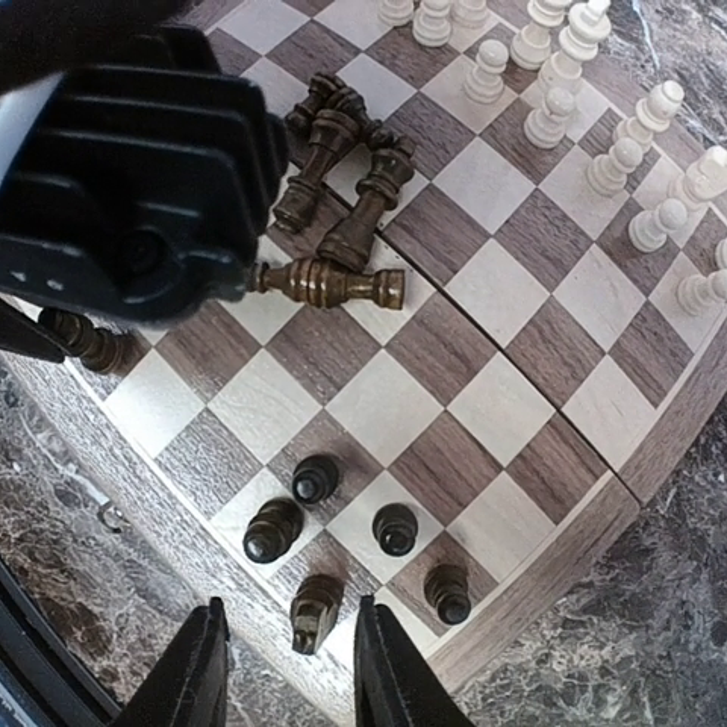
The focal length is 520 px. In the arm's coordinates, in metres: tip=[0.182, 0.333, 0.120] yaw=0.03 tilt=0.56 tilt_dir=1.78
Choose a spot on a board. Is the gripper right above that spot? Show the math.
Board: pixel (539, 385)
Spot straight below the gripper: (319, 536)
Gap right in the image ≈ 0.080 m
Gap up in the image ≈ 0.052 m
Image right, in the arm's axes = (cos(yaw), sin(yaw)) = (cos(0.03), sin(0.03)) = (1.000, 0.030)
Image up, in the arm's axes = (-sin(yaw), cos(yaw)) = (-0.030, 1.000)
Move = gap right · image right + gap up · image up = 0.080 · (1.000, 0.030) + 0.052 · (-0.030, 1.000) = (0.078, 0.054) m
New position = tip + move = (0.182, 0.333) + (0.078, 0.054) = (0.260, 0.387) m
Length of the move = √(0.078² + 0.054²) = 0.095 m
Lined up (within 0.02 m)? 0.095 ≥ 0.02, so no
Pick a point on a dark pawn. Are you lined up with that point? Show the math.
Dark pawn: pixel (396, 523)
Spot straight below the gripper: (319, 536)
Gap right in the image ≈ 0.025 m
Gap up in the image ≈ 0.009 m
Image right, in the arm's axes = (cos(yaw), sin(yaw)) = (cos(0.03), sin(0.03)) = (1.000, 0.030)
Image up, in the arm's axes = (-sin(yaw), cos(yaw)) = (-0.030, 1.000)
Move = gap right · image right + gap up · image up = 0.025 · (1.000, 0.030) + 0.009 · (-0.030, 1.000) = (0.025, 0.010) m
New position = tip + move = (0.182, 0.333) + (0.025, 0.010) = (0.207, 0.343) m
Length of the move = √(0.025² + 0.010²) = 0.027 m
Lined up (within 0.02 m)? 0.027 ≥ 0.02, so no
